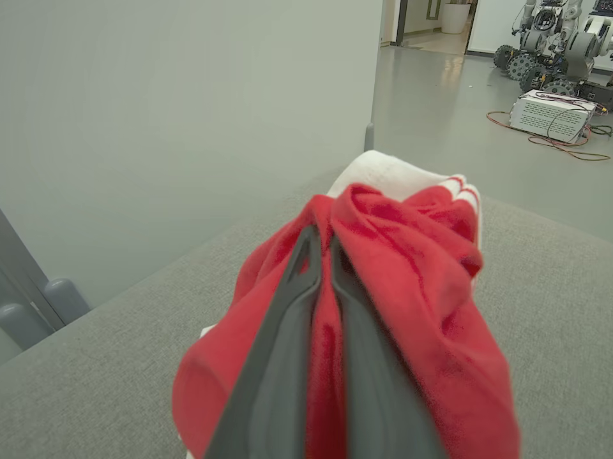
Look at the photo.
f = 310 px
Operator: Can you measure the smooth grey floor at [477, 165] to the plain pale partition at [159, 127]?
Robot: approx. 4.7 feet
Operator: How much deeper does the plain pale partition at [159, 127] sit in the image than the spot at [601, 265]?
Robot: approx. 0.6 feet
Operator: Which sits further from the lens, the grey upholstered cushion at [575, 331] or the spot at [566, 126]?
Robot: the spot at [566, 126]
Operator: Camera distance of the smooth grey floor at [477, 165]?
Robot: approx. 4.8 feet
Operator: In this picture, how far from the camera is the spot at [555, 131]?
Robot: approx. 5.3 feet
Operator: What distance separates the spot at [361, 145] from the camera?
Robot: approx. 3.5 feet
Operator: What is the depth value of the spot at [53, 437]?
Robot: approx. 0.7 feet
